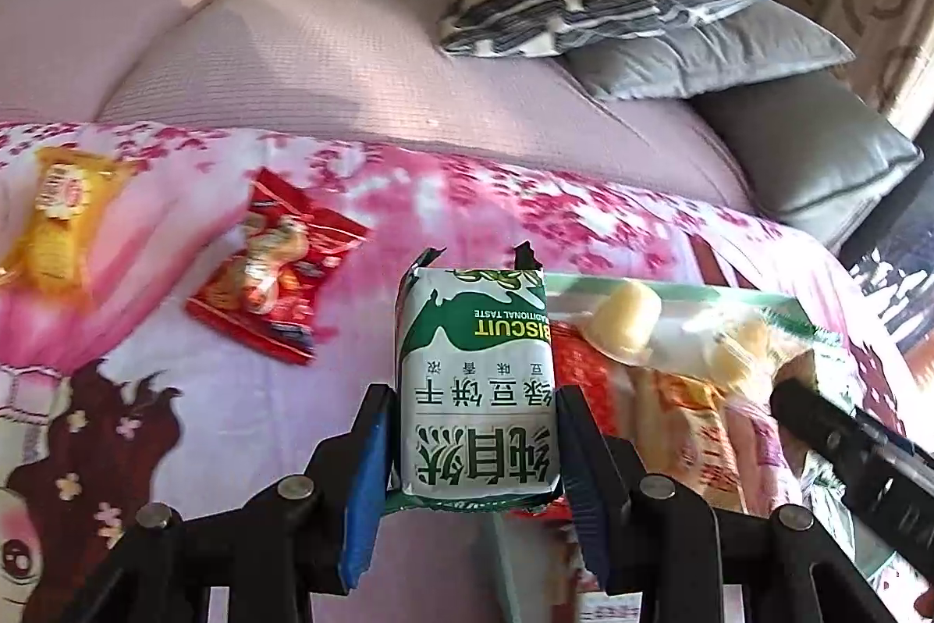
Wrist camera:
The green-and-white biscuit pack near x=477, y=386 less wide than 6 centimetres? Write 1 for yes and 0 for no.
1
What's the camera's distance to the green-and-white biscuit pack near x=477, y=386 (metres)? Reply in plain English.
The estimated depth of the green-and-white biscuit pack near x=477, y=386 from the camera is 0.112 metres.
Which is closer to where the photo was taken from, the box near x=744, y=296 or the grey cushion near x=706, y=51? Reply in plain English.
Of the two, the box near x=744, y=296 and the grey cushion near x=706, y=51, the one nearest the camera is the box.
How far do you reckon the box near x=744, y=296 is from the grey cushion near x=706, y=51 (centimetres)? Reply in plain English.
The Euclidean distance from the box near x=744, y=296 to the grey cushion near x=706, y=51 measures 33.7 centimetres.
